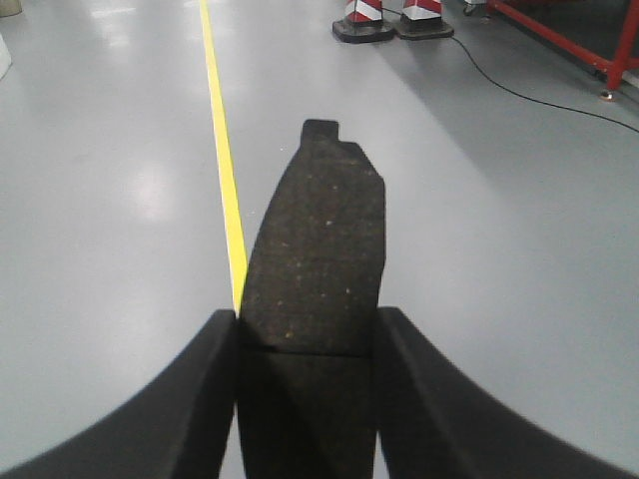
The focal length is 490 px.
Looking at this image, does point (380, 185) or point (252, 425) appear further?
point (380, 185)

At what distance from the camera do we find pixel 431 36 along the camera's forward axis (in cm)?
318.2

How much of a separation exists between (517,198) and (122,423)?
1943 millimetres

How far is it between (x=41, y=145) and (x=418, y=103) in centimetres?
169.4

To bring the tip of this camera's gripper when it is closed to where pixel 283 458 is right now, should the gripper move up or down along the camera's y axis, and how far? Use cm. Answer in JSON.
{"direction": "down", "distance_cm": 3.1}

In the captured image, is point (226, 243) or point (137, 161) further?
point (137, 161)

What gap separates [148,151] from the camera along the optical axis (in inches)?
70.81

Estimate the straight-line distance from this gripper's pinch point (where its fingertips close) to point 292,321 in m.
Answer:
0.007

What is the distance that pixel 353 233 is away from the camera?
0.452 ft

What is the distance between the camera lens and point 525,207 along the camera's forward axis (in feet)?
5.90

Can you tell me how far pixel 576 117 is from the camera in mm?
2310

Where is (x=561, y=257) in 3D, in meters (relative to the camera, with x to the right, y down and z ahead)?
(0.809, 0.127, 1.588)

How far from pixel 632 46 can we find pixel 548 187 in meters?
1.05

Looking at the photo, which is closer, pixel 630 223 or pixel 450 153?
pixel 630 223

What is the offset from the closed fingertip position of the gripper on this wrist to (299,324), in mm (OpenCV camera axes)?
(-3, -3, 4)

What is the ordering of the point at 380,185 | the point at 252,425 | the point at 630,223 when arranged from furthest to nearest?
1. the point at 630,223
2. the point at 380,185
3. the point at 252,425

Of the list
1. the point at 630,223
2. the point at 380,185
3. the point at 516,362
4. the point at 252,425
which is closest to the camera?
the point at 252,425

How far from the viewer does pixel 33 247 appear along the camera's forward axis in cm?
143.0

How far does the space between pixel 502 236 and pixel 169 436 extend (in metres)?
1.71

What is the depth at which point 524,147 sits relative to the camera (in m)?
2.12

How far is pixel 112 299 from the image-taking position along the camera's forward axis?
4.170 feet

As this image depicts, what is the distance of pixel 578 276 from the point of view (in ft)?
4.99

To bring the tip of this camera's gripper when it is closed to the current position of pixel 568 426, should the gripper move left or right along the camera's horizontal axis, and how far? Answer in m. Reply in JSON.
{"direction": "right", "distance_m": 0.594}

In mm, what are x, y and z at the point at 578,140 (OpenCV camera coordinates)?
(1171, -338, 2154)

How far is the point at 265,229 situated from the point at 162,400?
0.06m

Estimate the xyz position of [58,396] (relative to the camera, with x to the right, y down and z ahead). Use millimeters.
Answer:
(-541, 387, 1076)

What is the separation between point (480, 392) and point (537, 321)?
1421 mm
